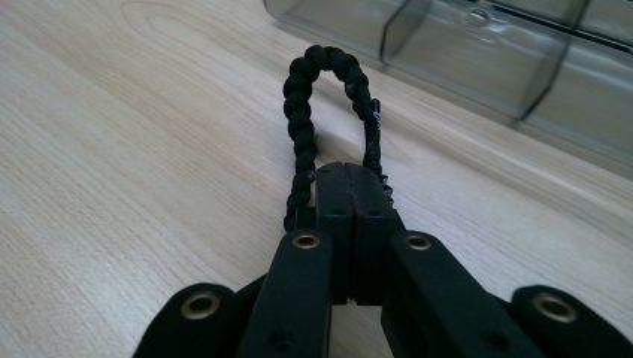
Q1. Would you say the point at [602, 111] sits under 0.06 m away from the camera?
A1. no

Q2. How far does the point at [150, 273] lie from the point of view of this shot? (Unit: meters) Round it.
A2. 0.11 m or so.

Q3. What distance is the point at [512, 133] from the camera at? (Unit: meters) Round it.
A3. Looks like 0.13 m.

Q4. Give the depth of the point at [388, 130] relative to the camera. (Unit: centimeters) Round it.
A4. The camera is 13 cm from the point at [388, 130].

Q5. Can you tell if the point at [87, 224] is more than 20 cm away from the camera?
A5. no

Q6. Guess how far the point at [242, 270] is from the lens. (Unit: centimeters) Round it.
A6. It's roughly 11 cm from the lens.

